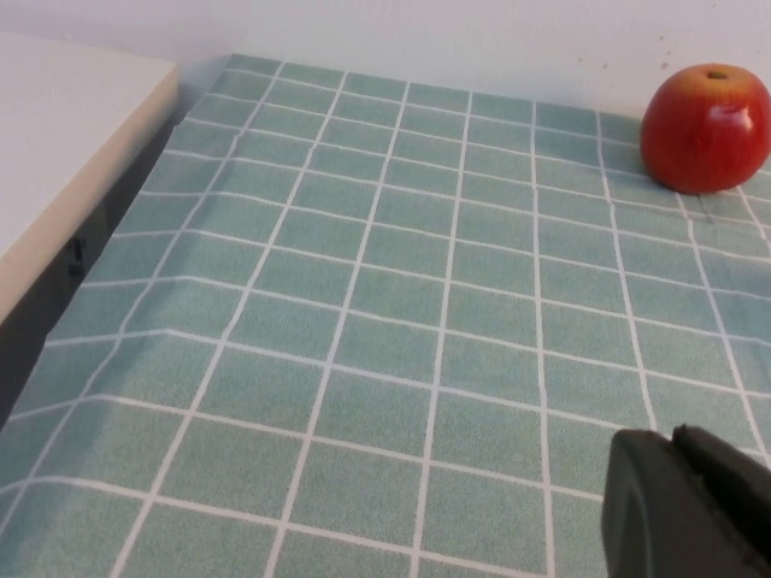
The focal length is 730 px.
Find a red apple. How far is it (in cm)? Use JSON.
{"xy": [705, 128], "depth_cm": 48.5}
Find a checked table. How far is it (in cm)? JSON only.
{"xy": [363, 313], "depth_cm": 38.0}
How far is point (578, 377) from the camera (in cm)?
36.4
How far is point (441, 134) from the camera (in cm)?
54.9
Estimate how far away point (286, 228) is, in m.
0.430
